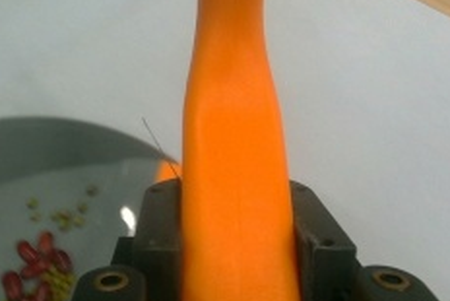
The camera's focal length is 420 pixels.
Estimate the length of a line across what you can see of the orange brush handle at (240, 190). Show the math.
Physical size ≈ 2.2 cm
Edges: (183, 190), (288, 190)
Apparent size = 288 − 183 = 105 px
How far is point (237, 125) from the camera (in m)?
0.10
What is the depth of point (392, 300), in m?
0.07
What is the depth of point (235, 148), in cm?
9.2
